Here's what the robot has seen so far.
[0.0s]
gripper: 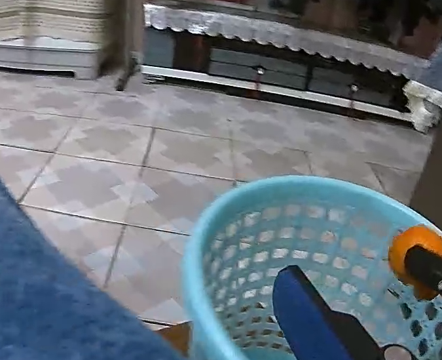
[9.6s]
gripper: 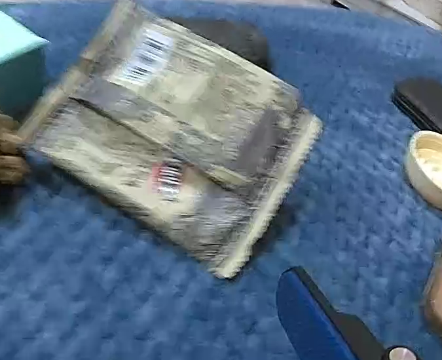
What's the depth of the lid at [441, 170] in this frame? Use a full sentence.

The lid at [441, 170] lies at roughly 0.26 m from the camera.

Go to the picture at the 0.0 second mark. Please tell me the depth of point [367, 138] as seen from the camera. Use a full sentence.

In camera coordinates, point [367, 138] has a depth of 1.90 m.

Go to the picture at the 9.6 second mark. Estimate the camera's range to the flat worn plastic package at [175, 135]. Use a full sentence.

The flat worn plastic package at [175, 135] sits 0.19 m from the camera.

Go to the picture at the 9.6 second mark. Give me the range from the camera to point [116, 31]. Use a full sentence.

The estimated depth of point [116, 31] from the camera is 0.20 m.

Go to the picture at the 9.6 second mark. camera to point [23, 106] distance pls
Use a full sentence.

The camera is separated from point [23, 106] by 0.21 m.

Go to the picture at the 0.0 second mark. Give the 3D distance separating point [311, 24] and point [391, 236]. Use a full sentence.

The distance of point [311, 24] from point [391, 236] is about 1.89 m.

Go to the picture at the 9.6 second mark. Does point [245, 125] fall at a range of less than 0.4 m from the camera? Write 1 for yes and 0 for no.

1

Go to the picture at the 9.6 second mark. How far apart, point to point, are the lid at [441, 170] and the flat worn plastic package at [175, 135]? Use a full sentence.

Taking depth into account, the lid at [441, 170] and the flat worn plastic package at [175, 135] are 0.20 m apart.

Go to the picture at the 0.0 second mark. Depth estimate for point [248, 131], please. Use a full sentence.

The z-distance from the camera to point [248, 131] is 1.71 m.

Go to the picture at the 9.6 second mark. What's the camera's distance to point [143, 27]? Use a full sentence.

The distance from the camera to point [143, 27] is 0.20 m.

